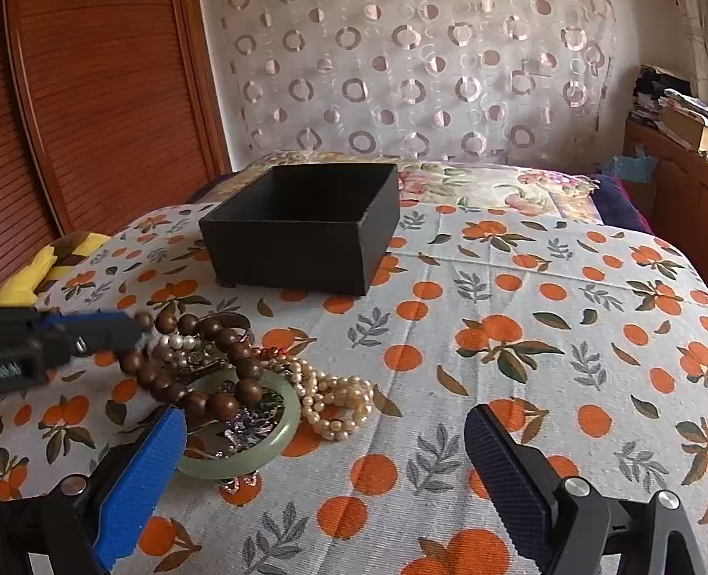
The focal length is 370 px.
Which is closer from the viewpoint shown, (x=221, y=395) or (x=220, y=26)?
(x=221, y=395)

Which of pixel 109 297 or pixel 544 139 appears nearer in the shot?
pixel 109 297

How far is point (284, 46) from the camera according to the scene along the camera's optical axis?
1.816 meters

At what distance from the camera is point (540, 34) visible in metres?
1.436

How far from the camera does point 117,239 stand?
410 millimetres

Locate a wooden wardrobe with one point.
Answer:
[27,84]

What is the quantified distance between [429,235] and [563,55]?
1982 mm

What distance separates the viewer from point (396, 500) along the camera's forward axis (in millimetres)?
138

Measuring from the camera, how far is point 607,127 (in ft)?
5.215

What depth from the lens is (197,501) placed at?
0.139m

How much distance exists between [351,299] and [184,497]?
166 mm

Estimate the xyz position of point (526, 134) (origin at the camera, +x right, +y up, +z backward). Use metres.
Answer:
(0.983, 0.870, -1.802)

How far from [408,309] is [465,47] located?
1.989m

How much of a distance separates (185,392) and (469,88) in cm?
209.4

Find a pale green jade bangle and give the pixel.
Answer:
(288, 412)

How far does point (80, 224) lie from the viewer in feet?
2.553

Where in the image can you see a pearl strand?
(339, 394)

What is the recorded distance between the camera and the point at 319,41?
1.768 meters

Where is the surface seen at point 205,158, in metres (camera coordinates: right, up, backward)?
(-0.571, 0.516, -1.307)

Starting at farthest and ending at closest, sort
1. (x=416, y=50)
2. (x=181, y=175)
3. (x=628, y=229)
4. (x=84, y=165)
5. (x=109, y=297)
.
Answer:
(x=416, y=50) > (x=181, y=175) > (x=628, y=229) > (x=84, y=165) > (x=109, y=297)

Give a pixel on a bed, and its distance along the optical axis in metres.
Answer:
(495, 181), 1.155 metres

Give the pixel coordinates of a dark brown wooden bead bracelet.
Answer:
(231, 352)

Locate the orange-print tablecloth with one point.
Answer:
(536, 384)
